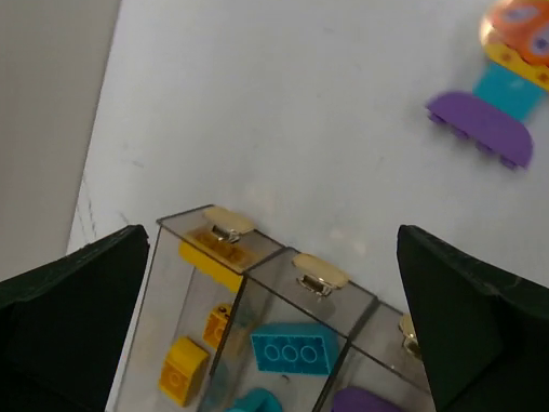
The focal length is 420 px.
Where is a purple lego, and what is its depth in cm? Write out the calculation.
Position in the image: (499, 134)
Endpoints: (437, 97), (531, 155)
Apparent span = sqrt((531 - 437)^2 + (155 - 97)^2) = 110 px
True span: about 5.8 cm
Depth = focal length * true span / apparent span = 420 * 5.8 / 110 = 22.1 cm
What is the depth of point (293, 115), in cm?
31.5
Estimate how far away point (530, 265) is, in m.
0.256
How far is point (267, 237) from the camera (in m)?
0.339
